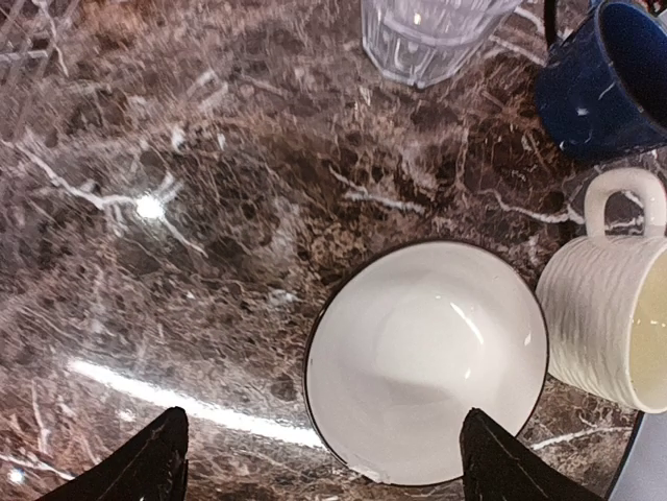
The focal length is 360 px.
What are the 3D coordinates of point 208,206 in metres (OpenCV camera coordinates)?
(-0.069, -0.027, 0.205)

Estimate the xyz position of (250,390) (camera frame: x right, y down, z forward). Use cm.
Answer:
(-4.4, 8.4, 20.2)

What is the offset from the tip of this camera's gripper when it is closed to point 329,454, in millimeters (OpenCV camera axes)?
(3, 75, 106)

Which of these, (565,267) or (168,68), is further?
(168,68)

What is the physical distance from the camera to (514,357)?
13.9cm

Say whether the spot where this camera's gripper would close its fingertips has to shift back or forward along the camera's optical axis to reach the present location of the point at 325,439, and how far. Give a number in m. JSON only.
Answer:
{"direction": "forward", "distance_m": 0.044}

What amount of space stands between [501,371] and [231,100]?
0.698ft

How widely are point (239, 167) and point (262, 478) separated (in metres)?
0.199

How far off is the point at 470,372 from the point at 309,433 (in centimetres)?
11.1

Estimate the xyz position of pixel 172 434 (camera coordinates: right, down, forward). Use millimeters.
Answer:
(-41, 50, 82)

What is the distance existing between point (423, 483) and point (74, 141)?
30.3cm

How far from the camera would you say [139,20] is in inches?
8.28

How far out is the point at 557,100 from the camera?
173mm

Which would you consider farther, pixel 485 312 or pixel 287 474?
pixel 287 474

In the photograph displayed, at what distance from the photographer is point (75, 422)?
8.00 inches

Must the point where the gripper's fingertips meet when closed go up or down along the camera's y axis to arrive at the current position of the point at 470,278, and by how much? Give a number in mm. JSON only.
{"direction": "up", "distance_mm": 41}

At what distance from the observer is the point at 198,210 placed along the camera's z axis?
205mm

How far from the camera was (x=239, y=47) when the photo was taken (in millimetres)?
208

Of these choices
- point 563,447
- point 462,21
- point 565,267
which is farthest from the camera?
point 563,447

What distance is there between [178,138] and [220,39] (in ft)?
0.250

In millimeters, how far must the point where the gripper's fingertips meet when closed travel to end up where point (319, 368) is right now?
46

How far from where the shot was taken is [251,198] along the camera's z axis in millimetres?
205

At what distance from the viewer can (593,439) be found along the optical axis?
195 mm

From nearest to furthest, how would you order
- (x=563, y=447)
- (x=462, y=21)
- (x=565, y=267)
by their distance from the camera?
(x=462, y=21), (x=565, y=267), (x=563, y=447)

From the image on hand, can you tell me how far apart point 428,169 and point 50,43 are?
33.1cm

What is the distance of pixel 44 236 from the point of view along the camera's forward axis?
8.17 inches

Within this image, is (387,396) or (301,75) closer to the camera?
(387,396)
